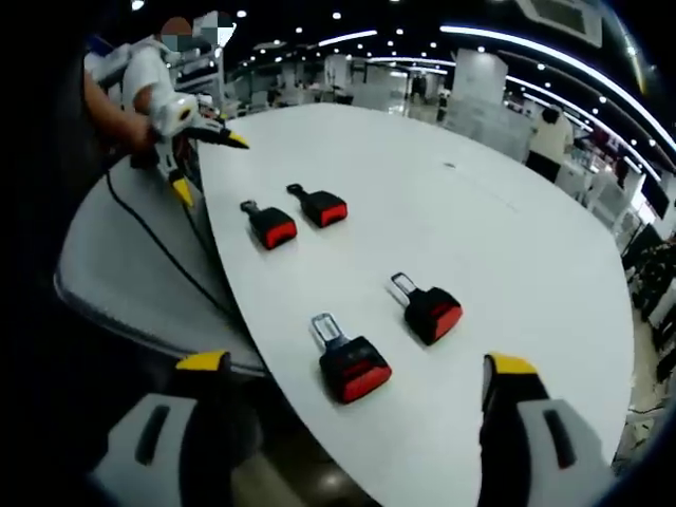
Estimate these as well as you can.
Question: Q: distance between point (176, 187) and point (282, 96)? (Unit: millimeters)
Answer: About 5068 mm apart.

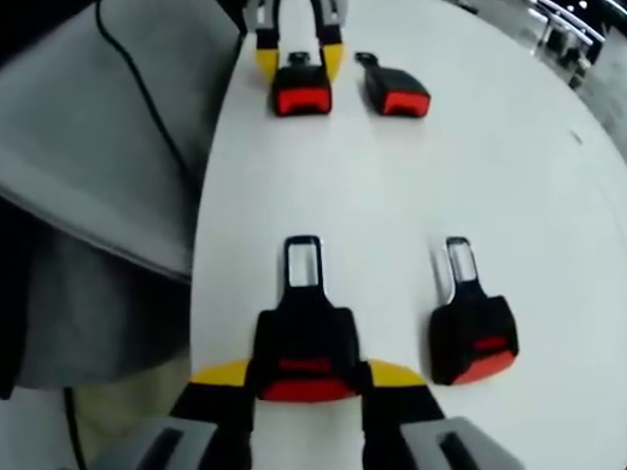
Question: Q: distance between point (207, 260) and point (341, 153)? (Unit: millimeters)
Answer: About 125 mm apart.

